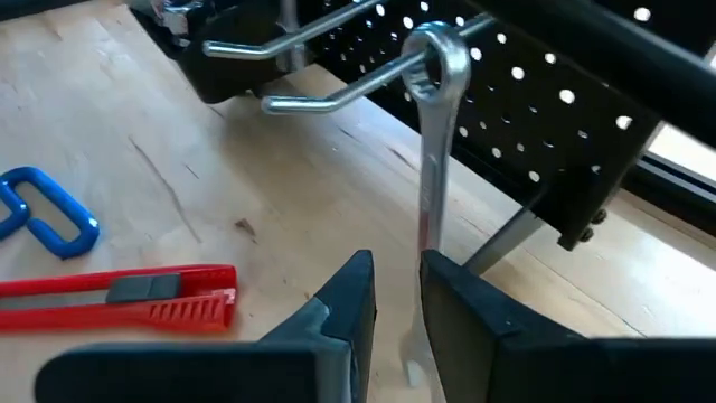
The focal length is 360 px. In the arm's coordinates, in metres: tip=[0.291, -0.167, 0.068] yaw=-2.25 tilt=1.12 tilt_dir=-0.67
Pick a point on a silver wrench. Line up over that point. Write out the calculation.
Silver wrench: pixel (432, 168)
Where the gripper would land: (391, 362)
Offset right in the image: about 0.011 m
Offset up in the image: about 0.024 m
Image right, in the arm's axes = (cos(yaw), sin(yaw)) = (cos(-2.25), sin(-2.25)) = (-0.628, -0.778)
Image up, in the arm's axes = (-sin(yaw), cos(yaw)) = (0.778, -0.628)
Move = offset right * image right + offset up * image up = 0.011 * (-0.628, -0.778) + 0.024 * (0.778, -0.628) = (0.012, -0.024) m
Goal = tip + move = (0.291, -0.167) + (0.012, -0.024) = (0.303, -0.191) m
Length of the move = sqrt(0.012^2 + (-0.024)^2) = 0.027 m
Already lined up (within 0.02 m)? 0.027 >= 0.02, so no
